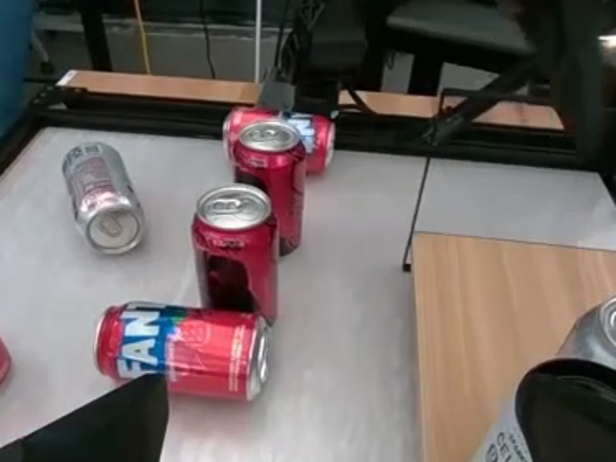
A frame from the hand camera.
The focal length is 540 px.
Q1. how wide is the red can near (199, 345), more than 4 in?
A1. No

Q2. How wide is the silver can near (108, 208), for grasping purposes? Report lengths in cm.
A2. Approx. 5.8 cm

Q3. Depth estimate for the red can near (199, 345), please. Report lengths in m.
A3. Approx. 0.378 m

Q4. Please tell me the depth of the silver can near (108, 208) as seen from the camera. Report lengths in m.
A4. Approx. 0.491 m

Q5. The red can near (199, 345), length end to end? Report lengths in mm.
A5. Approx. 123 mm

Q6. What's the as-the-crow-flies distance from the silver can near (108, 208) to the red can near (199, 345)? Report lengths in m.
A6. Approx. 0.192 m

